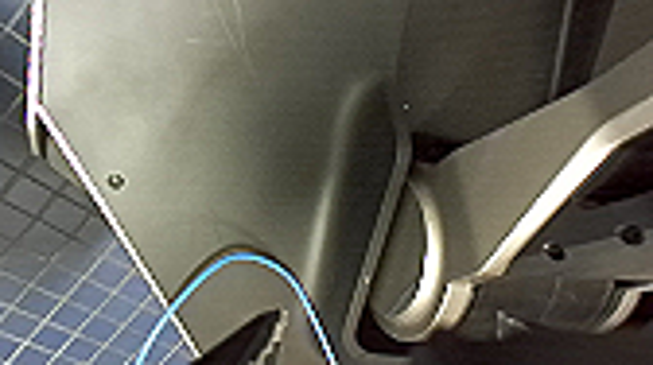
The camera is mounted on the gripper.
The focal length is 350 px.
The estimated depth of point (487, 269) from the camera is 18.1 cm.
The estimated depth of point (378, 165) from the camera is 23.9 cm.
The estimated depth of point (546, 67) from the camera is 33.1 cm.
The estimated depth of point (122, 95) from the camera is 21.3 cm.
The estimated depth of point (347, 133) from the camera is 25.3 cm.
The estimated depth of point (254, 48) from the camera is 23.0 cm.
